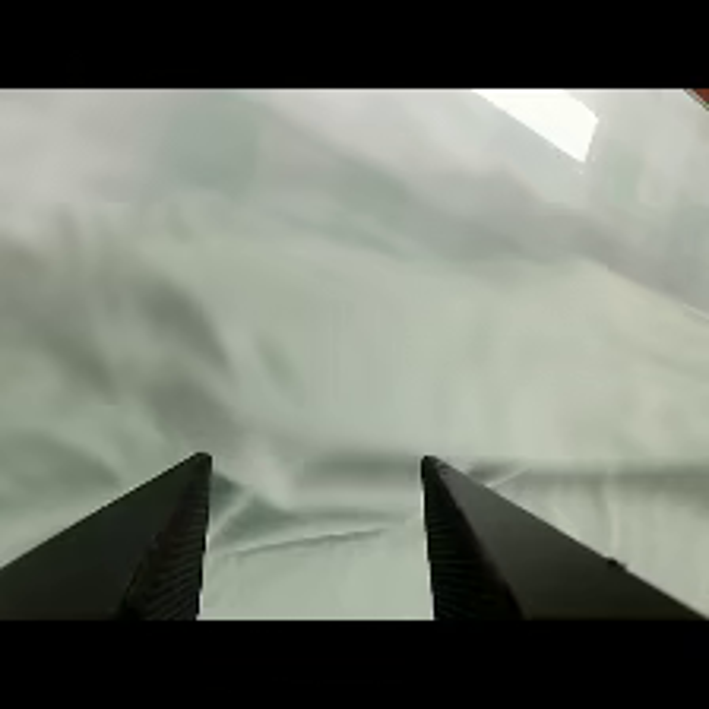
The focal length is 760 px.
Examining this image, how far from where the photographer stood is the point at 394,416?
35.2 centimetres

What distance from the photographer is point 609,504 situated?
44.3cm

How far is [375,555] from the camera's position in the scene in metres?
0.352

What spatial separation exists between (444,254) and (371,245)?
0.138ft

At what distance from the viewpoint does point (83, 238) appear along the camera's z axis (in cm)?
27.2

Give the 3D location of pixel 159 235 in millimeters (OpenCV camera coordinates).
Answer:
(-64, -49, 286)

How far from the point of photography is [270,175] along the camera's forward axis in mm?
311

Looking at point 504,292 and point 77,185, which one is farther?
point 504,292

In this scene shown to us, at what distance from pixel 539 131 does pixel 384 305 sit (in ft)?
0.426

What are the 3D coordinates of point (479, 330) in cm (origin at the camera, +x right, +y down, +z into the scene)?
(7.4, -1.8, 37.8)

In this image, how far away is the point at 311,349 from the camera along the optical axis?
326 mm

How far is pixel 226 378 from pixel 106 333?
5.1 centimetres

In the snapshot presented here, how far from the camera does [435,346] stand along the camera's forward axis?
0.363 metres

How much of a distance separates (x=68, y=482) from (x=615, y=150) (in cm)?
33.2

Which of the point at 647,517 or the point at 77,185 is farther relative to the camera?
the point at 647,517

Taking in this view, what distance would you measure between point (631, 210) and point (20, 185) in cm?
32.6

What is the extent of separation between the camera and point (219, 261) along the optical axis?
0.988 feet

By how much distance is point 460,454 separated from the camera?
1.234 ft

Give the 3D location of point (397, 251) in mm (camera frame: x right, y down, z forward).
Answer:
(30, -53, 348)

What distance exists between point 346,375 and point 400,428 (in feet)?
0.132

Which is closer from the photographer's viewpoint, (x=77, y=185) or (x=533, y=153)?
(x=77, y=185)
